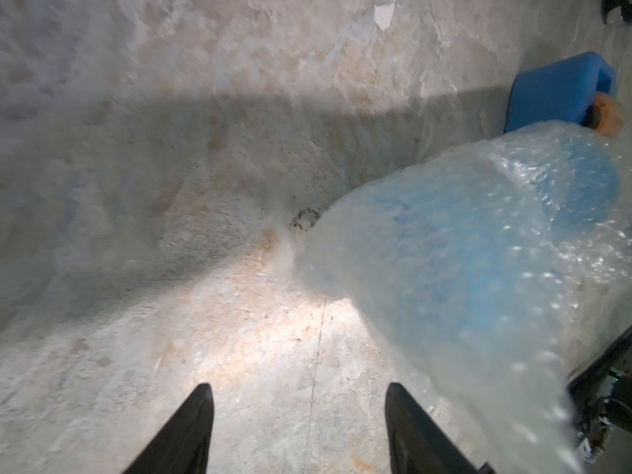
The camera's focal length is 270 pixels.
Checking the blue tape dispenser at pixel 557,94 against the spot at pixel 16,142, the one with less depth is the spot at pixel 16,142.
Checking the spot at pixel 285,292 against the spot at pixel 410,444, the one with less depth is the spot at pixel 410,444.
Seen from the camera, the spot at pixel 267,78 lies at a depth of 150 mm.
